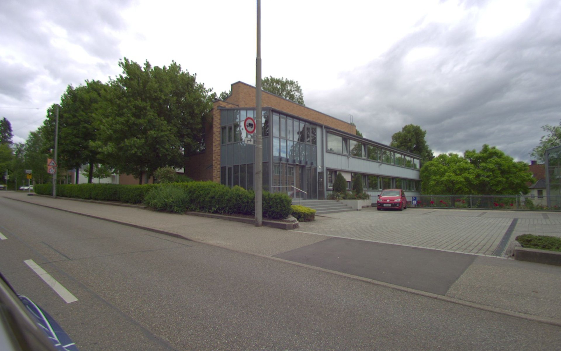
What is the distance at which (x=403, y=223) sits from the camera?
1205cm

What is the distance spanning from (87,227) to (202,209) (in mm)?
4976

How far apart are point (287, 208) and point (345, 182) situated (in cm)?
1212

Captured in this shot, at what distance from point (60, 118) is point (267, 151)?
2546cm

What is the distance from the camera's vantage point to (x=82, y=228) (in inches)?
372

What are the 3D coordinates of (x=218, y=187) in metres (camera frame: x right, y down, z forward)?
(-2.63, 0.57, 13.21)

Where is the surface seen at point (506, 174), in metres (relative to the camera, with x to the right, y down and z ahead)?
(28.46, 0.02, 36.04)

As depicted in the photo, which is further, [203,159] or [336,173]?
[203,159]

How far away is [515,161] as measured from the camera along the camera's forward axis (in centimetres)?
3566

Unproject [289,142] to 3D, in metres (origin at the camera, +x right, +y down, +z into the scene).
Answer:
(0.91, -2.08, 19.53)

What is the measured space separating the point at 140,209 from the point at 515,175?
42.0 m

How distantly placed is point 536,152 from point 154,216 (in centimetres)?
6992

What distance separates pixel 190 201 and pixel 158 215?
3175mm

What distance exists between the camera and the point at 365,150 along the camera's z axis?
2846 cm

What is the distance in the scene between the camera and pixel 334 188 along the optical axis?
21.8 m

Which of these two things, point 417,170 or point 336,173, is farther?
point 417,170

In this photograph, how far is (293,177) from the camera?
791 inches

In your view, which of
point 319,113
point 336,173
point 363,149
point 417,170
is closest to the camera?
point 336,173

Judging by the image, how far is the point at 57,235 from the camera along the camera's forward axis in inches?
310

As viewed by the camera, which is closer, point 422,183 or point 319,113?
point 319,113

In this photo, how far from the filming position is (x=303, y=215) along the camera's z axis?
12.3 metres

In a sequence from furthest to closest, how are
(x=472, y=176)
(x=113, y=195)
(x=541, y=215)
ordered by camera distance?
(x=472, y=176), (x=113, y=195), (x=541, y=215)

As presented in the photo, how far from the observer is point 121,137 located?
71.1 feet
